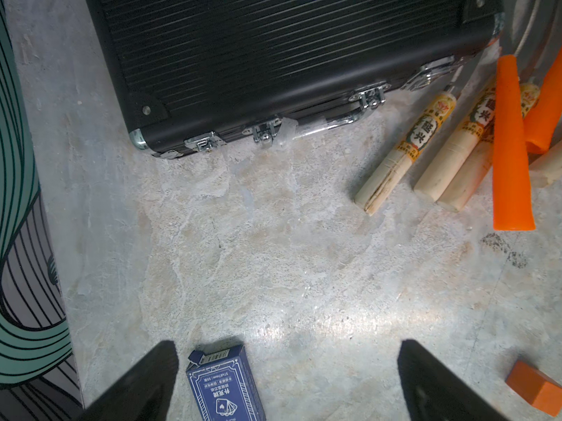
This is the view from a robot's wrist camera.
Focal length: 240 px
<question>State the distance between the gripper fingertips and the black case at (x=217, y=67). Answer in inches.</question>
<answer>Approximately 7.1 in.</answer>
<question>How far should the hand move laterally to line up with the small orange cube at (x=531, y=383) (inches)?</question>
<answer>10.0 in right.</answer>
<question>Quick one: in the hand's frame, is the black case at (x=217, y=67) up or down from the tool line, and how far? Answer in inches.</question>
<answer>3.9 in up.</answer>
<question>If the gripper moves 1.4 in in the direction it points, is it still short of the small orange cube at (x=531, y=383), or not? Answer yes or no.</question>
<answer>Yes.</answer>
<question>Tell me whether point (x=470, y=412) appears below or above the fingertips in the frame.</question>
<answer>Below.</answer>
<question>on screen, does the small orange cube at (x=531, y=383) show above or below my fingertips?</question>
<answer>Below.</answer>
